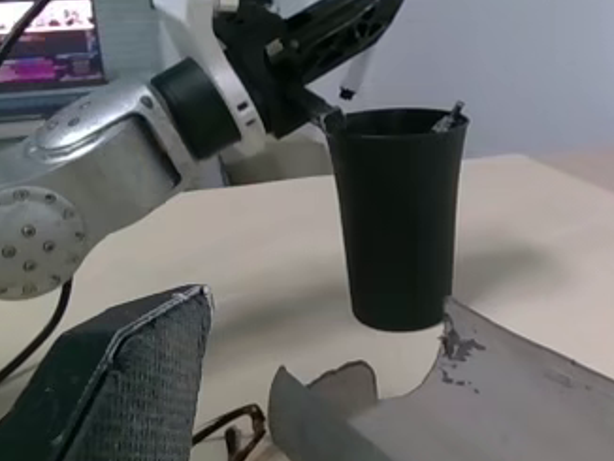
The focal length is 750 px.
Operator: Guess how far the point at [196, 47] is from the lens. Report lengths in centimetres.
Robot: 35.1 cm
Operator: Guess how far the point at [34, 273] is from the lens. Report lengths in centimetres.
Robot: 35.1 cm
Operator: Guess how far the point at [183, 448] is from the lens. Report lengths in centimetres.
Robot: 9.0 cm
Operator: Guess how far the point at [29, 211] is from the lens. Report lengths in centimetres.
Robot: 33.9 cm
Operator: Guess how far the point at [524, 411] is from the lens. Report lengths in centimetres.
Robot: 31.5 cm
